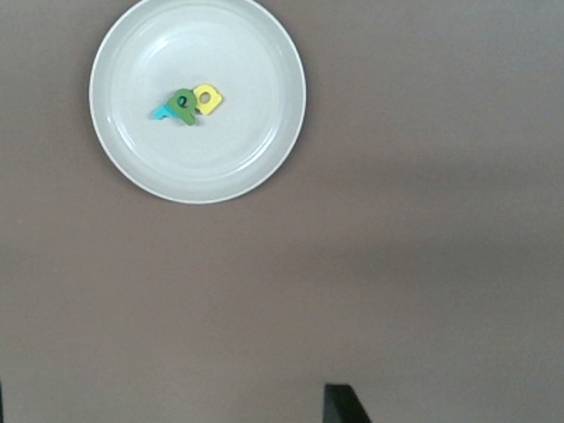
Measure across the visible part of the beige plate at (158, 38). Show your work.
Actual size: about 20.0 cm
Edges: (88, 95), (306, 95)
Size in pixels = 306 - 88 = 218 px
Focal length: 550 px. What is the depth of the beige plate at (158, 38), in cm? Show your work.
Distance = focal length * actual size / size in pixels = 550 * 20.0 / 218 = 50.5 cm
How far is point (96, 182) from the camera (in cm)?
54.9
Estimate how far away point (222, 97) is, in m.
0.52
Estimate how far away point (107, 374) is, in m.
0.61
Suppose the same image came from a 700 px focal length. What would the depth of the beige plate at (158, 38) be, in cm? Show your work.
Distance = focal length * actual size / size in pixels = 700 * 20.0 / 218 = 64.2 cm
